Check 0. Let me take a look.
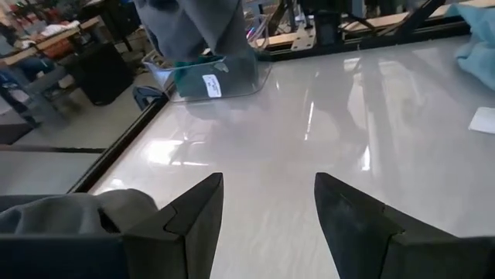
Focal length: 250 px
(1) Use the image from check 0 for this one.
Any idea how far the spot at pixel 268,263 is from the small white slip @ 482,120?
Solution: about 12.2 inches
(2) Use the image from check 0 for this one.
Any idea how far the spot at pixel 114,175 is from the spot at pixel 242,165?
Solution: about 9.4 inches
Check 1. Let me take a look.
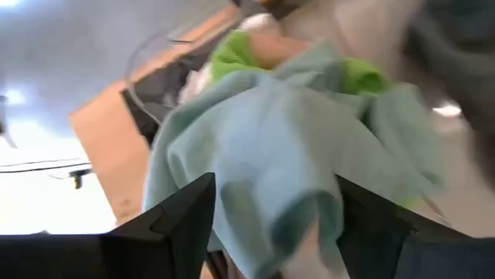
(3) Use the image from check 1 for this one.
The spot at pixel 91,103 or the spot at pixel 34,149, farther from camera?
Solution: the spot at pixel 34,149
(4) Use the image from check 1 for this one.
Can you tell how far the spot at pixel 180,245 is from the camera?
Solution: about 2.6 inches
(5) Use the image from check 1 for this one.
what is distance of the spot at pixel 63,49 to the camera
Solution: about 47.6 inches
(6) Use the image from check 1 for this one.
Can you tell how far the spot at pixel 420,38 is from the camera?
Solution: about 7.7 inches
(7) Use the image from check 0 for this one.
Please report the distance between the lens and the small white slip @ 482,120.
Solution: about 11.9 inches
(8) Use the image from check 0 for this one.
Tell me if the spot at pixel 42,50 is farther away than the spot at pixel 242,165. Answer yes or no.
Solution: yes
